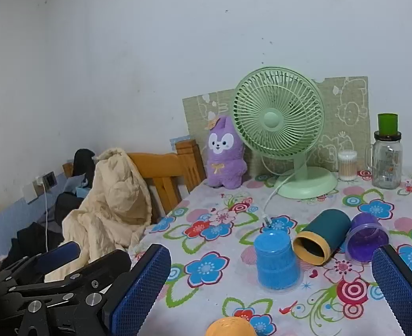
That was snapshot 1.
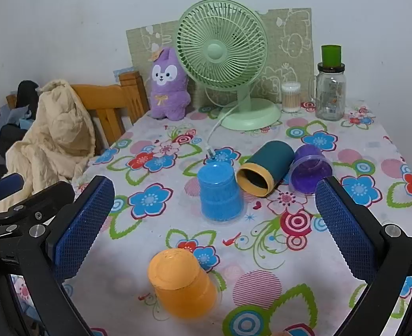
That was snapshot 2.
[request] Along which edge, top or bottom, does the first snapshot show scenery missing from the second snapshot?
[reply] Top.
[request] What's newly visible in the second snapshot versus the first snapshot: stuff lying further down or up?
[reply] Down.
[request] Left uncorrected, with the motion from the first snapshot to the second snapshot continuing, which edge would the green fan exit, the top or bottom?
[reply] Top.
